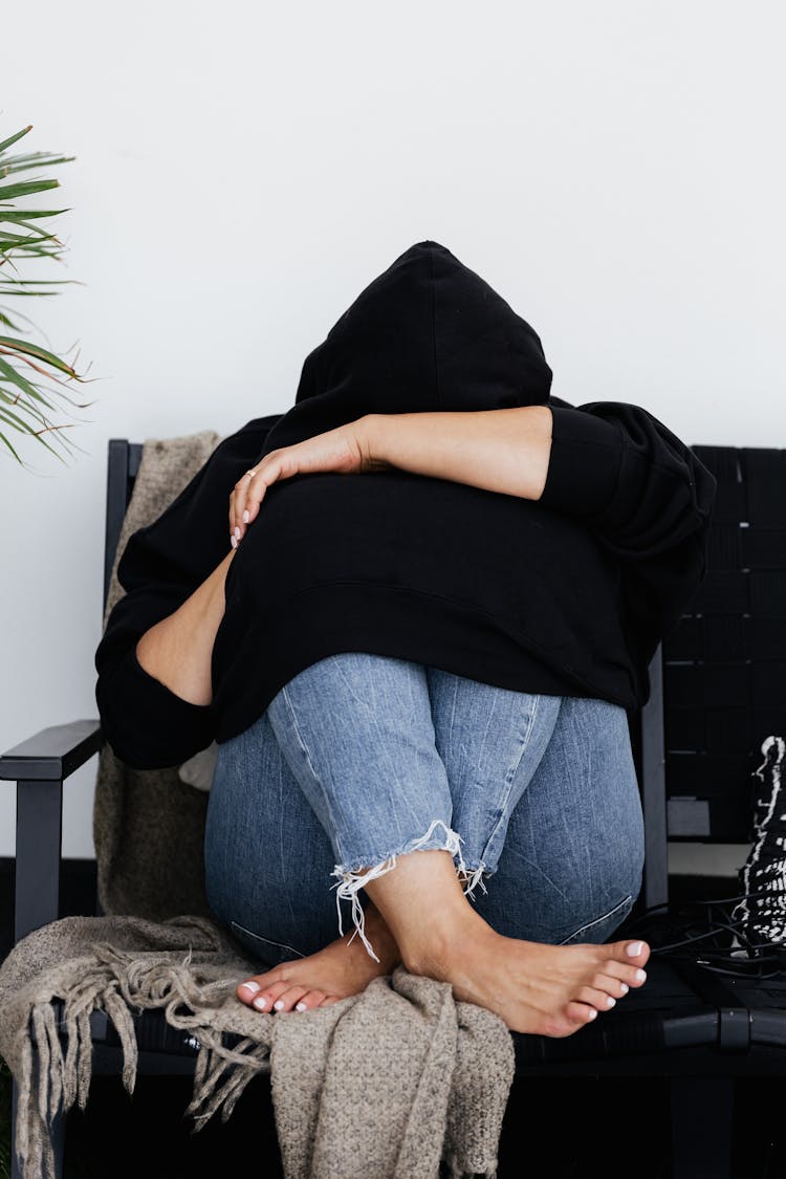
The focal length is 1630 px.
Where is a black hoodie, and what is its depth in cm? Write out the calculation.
Pixel: (416, 529)
Edge pixels: (105, 633), (690, 450)
Apparent size = sqrt((690 - 105)^2 + (633 - 450)^2) = 613 px
True size: about 63.5 cm
Distance = focal length * true size / apparent size = 1630 * 63.5 / 613 = 168.8 cm
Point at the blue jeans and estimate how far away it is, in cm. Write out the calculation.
Pixel: (420, 793)
Edge pixels: (209, 808), (640, 801)
Apparent size = sqrt((640 - 209)^2 + (808 - 801)^2) = 431 px
True size: about 43.4 cm
Distance = focal length * true size / apparent size = 1630 * 43.4 / 431 = 164.1 cm
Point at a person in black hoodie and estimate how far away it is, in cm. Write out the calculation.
Pixel: (397, 618)
Edge pixels: (409, 965), (427, 241)
Apparent size = sqrt((427 - 409)^2 + (965 - 241)^2) = 724 px
True size: about 73.6 cm
Distance = focal length * true size / apparent size = 1630 * 73.6 / 724 = 165.7 cm
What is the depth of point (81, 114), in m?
2.266
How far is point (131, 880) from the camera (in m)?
2.081
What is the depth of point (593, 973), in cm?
148.8
